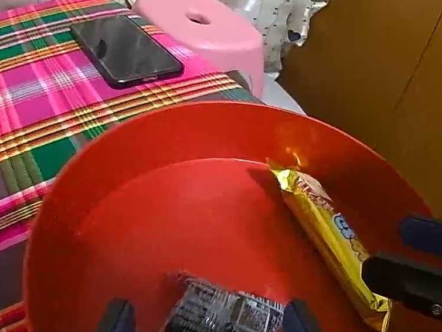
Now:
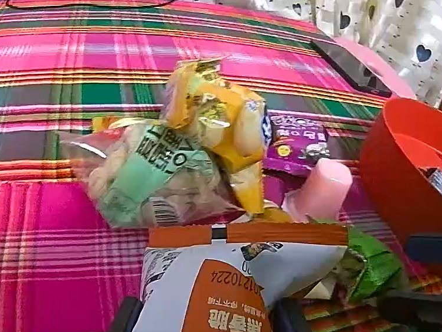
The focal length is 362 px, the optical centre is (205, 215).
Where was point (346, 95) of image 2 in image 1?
[87, 114]
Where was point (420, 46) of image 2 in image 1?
out of view
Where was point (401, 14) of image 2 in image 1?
out of view
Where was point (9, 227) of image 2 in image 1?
out of view
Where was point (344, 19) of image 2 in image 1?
out of view
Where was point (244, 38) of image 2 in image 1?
out of view
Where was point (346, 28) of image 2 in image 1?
out of view
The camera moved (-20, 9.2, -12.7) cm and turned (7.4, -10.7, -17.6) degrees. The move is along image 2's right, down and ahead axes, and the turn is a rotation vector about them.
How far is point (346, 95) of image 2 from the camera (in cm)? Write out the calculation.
In image 1: (87, 114)
Lens distortion: too large to triangulate
Depth by eye ≈ 42.6 cm
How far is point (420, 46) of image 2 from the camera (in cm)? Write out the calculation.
In image 1: out of view, so can't triangulate
Depth by eye ≈ 78.4 cm
